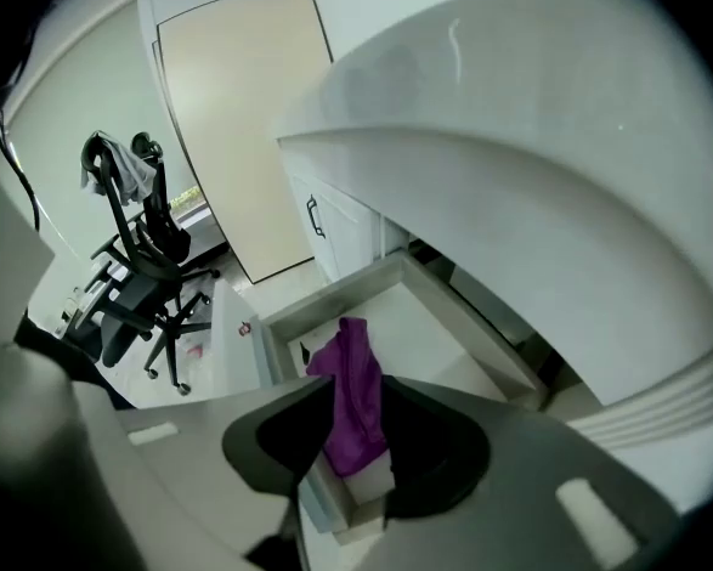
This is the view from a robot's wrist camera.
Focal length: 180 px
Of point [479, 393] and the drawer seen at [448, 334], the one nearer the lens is point [479, 393].
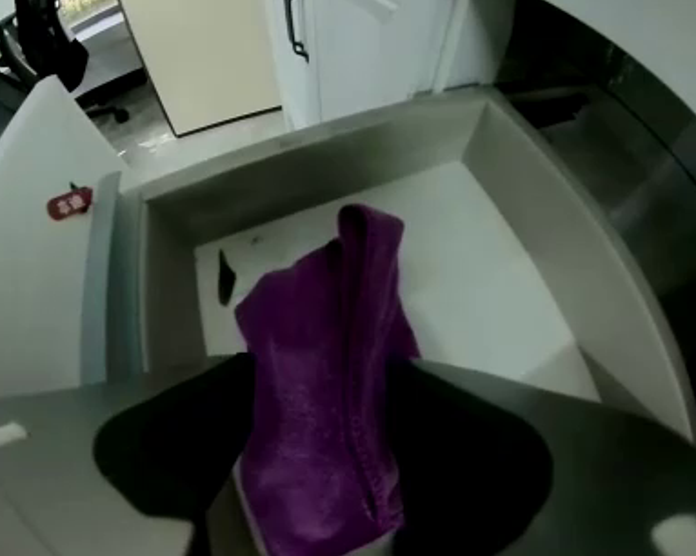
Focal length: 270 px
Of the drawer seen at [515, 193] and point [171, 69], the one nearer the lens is the drawer seen at [515, 193].
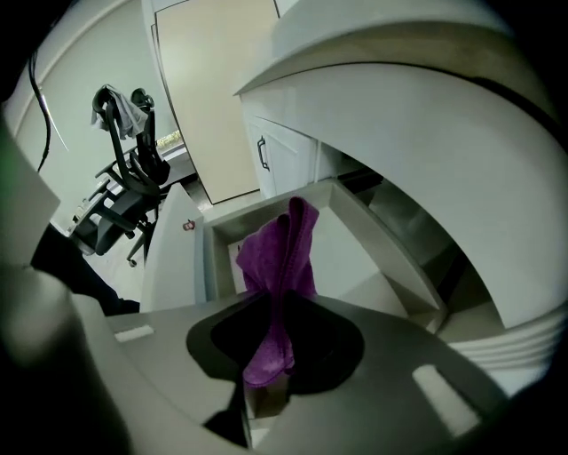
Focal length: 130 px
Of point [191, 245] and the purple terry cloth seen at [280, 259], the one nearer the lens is the purple terry cloth seen at [280, 259].
